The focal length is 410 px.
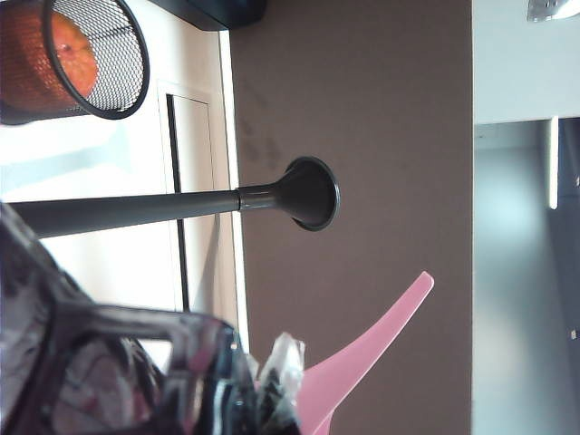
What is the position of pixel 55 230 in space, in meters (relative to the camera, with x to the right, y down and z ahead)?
(-0.126, 0.008, 0.218)

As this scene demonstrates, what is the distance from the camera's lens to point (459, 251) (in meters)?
0.513

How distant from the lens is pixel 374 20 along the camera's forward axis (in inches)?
20.16

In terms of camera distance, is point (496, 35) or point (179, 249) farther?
point (496, 35)

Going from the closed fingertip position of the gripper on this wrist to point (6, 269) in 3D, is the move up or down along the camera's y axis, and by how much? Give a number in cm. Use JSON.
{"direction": "up", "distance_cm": 1.9}

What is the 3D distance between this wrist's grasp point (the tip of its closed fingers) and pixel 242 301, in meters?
0.564

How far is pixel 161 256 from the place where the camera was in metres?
0.479

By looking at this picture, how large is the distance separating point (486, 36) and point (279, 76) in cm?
158.5

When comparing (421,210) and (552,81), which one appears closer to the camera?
(421,210)

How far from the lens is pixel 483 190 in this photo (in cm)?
366.4

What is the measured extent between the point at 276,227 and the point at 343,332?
178 mm

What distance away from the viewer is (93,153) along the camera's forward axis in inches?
15.25

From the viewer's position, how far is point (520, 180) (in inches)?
138.59

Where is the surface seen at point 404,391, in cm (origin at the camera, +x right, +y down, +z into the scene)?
(14.9, 23.8, 56.3)

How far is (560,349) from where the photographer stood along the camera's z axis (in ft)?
11.244

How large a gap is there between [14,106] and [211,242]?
32.5 centimetres

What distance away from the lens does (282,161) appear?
0.586 metres

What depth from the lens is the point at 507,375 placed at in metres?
3.607

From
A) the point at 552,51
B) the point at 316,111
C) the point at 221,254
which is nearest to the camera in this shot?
the point at 316,111

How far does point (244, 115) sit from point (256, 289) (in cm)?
26.1

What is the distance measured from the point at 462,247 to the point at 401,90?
0.209 meters

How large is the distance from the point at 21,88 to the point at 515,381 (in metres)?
4.196

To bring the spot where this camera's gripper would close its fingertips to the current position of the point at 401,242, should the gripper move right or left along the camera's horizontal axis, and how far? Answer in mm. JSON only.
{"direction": "right", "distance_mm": 147}

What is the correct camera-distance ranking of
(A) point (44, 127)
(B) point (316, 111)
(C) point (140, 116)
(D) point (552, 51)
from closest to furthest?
(A) point (44, 127) < (C) point (140, 116) < (B) point (316, 111) < (D) point (552, 51)

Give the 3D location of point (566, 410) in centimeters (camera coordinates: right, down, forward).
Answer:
(227.9, 163.5, 344.4)

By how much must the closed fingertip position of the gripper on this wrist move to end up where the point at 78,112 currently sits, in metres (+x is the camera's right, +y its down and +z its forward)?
(-0.143, -0.110, 0.194)

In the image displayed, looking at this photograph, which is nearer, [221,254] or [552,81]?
[221,254]
